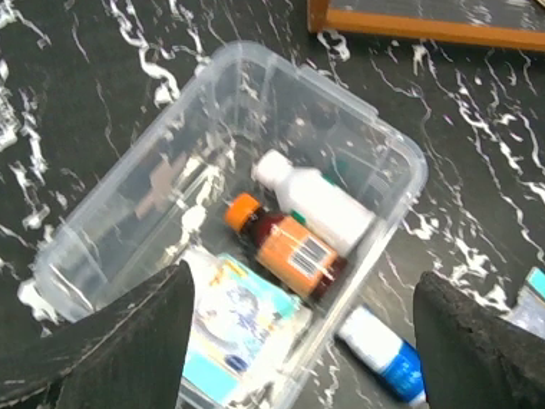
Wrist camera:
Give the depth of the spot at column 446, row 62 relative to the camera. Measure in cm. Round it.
It's 55 centimetres away.
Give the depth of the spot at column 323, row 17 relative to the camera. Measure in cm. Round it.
It's 53 centimetres away.
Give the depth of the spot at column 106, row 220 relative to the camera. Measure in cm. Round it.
It's 37 centimetres away.
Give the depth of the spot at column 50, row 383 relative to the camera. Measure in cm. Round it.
It's 7 centimetres away.
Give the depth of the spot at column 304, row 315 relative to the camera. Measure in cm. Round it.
It's 44 centimetres away.
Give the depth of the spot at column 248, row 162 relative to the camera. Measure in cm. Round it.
It's 49 centimetres away.
